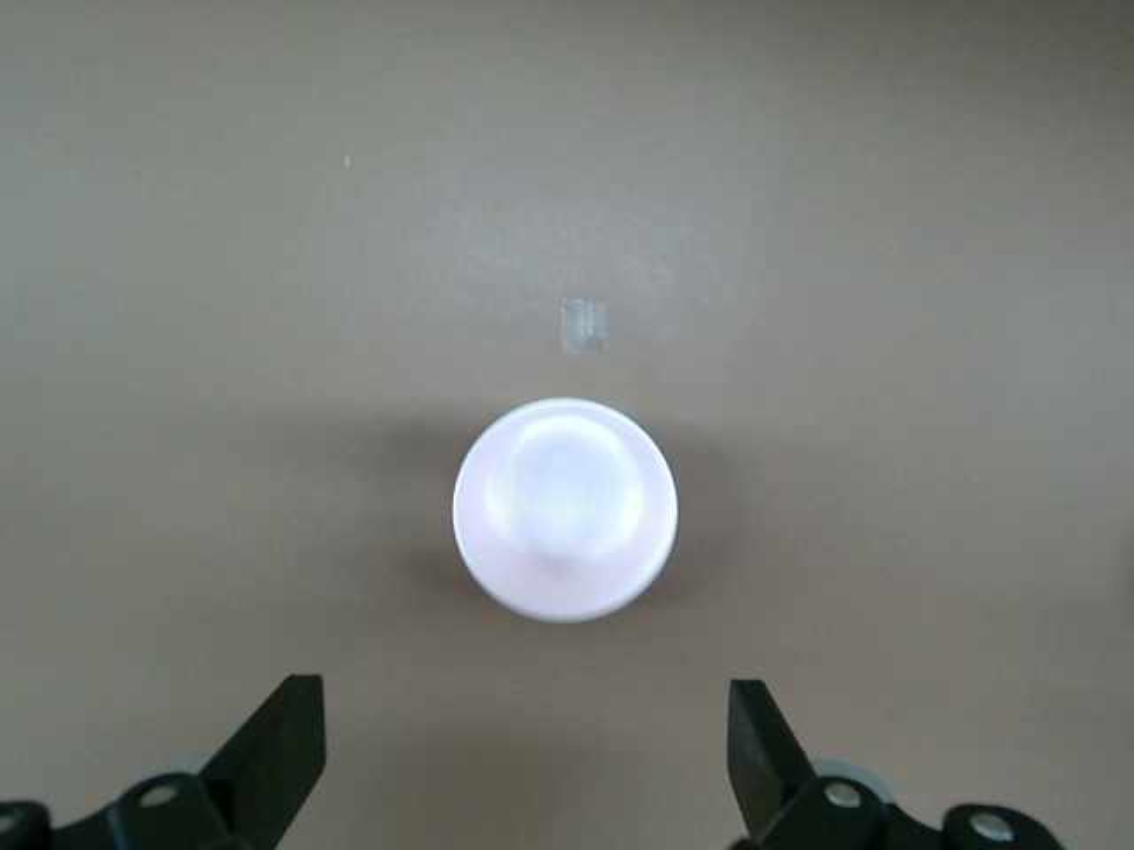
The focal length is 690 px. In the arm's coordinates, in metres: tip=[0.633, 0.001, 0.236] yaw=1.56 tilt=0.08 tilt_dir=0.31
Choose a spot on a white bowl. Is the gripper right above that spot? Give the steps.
White bowl: pixel (564, 496)
Spot straight below the gripper: (545, 473)
Error right in the picture ≈ 0.011 m
Error up in the picture ≈ -0.014 m
Picture right, in the arm's axes = (cos(yaw), sin(yaw)) = (cos(1.56), sin(1.56)) = (0.011, 1.000)
Picture up, in the arm's axes = (-sin(yaw), cos(yaw)) = (-1.000, 0.011)
Move = error right * picture right + error up * picture up = 0.011 * (0.011, 1.000) + (-0.014) * (-1.000, 0.011) = (0.014, 0.011) m
Goal = tip + move = (0.633, 0.001) + (0.014, 0.011) = (0.647, 0.012) m
Distance to move = sqrt(0.014^2 + 0.011^2) = 0.018 m
Lined up (within 0.02 m)? 0.018 < 0.02, so yes
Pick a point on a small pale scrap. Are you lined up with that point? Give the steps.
Small pale scrap: pixel (585, 317)
Spot straight below the gripper: (545, 473)
Error right in the picture ≈ 0.025 m
Error up in the picture ≈ 0.090 m
Picture right, in the arm's axes = (cos(yaw), sin(yaw)) = (cos(1.56), sin(1.56)) = (0.011, 1.000)
Picture up, in the arm's axes = (-sin(yaw), cos(yaw)) = (-1.000, 0.011)
Move = error right * picture right + error up * picture up = 0.025 * (0.011, 1.000) + 0.090 * (-1.000, 0.011) = (-0.090, 0.026) m
Goal = tip + move = (0.633, 0.001) + (-0.090, 0.026) = (0.543, 0.027) m
Distance to move = sqrt((-0.090)^2 + 0.026^2) = 0.094 m
Lined up (within 0.02 m)? 0.094 >= 0.02, so no
